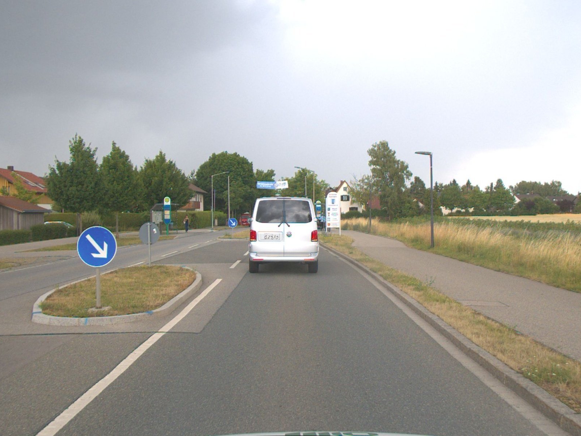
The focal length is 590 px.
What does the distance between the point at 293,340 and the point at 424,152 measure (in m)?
19.5

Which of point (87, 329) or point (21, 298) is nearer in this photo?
point (87, 329)

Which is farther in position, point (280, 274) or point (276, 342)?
point (280, 274)

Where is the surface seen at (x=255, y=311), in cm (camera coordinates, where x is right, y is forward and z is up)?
(-57, 948, -143)

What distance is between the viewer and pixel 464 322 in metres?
7.88

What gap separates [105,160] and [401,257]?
94.8ft

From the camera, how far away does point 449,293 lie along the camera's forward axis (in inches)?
444

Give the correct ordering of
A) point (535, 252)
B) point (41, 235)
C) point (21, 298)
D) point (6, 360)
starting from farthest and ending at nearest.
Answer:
point (41, 235) > point (535, 252) > point (21, 298) > point (6, 360)

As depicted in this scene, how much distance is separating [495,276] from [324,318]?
24.9 feet

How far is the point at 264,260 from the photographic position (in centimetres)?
1482

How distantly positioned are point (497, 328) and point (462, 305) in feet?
5.91

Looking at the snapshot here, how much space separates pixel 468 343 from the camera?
22.3 feet

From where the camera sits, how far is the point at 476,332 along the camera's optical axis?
7344 mm

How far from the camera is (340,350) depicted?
6.73m

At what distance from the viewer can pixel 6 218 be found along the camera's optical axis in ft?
146

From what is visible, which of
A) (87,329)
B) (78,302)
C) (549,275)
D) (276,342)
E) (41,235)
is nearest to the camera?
(276,342)

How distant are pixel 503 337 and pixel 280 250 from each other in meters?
8.43

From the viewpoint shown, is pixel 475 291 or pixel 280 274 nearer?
pixel 475 291

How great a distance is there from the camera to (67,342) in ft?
24.1

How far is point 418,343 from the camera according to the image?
278 inches

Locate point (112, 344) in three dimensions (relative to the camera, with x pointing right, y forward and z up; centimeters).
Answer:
(-211, 702, -144)

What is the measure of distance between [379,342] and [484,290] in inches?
215

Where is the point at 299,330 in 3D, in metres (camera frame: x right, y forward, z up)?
(0.12, 7.88, -1.43)
